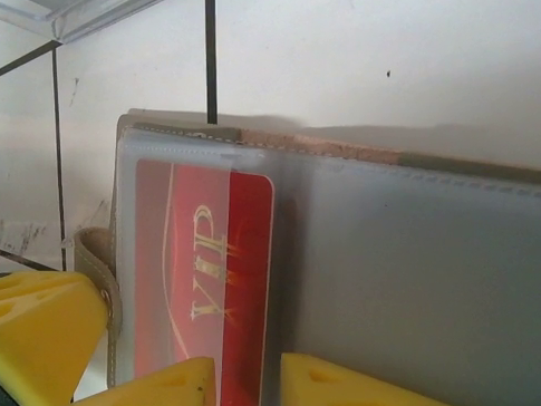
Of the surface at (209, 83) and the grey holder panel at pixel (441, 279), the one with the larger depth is the surface at (209, 83).
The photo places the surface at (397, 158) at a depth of 3.2 in.
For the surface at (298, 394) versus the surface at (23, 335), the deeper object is the surface at (23, 335).
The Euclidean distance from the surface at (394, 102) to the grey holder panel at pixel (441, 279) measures 1.3 in.
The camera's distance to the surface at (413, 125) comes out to 3.2 in.
